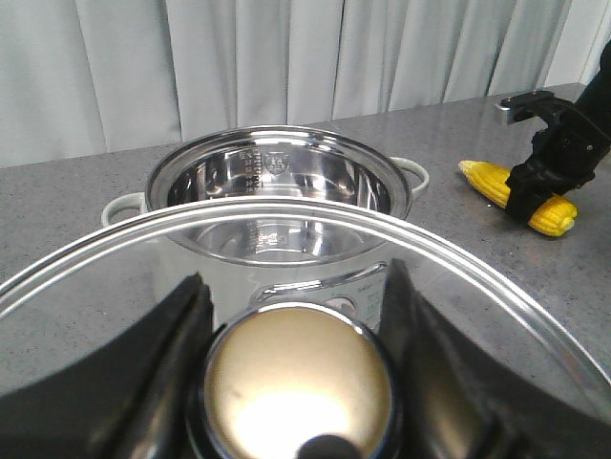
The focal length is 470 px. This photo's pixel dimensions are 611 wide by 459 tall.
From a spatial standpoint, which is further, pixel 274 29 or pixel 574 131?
pixel 274 29

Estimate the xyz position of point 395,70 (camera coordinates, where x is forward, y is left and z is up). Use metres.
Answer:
(0.894, -0.170, 0.262)

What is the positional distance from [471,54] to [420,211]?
475 mm

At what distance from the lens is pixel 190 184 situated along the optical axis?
452mm

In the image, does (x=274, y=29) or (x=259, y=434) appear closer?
(x=259, y=434)

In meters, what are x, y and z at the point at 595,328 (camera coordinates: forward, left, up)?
(0.473, -0.289, -0.120)

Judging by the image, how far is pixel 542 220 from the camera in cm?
58.7

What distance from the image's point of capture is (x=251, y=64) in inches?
29.81

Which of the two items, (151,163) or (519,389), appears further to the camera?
(151,163)

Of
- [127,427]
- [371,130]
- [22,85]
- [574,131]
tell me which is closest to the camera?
[127,427]

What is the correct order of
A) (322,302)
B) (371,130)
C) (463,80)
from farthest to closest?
(463,80)
(371,130)
(322,302)

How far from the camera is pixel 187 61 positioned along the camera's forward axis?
70.1cm

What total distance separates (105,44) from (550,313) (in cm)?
64.2

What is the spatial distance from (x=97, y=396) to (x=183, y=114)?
0.721 m

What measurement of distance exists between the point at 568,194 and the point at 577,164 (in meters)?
0.185

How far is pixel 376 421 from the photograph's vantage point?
8.5 cm

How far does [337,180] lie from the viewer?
51.0 cm

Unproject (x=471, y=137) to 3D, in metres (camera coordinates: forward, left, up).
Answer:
(0.850, -0.298, 0.128)

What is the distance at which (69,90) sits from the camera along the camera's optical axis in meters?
0.659

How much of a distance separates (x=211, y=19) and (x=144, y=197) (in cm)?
39.8

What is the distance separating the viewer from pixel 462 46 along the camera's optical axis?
36.36 inches

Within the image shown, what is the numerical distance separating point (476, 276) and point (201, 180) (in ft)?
1.145

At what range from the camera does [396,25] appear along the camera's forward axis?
837mm
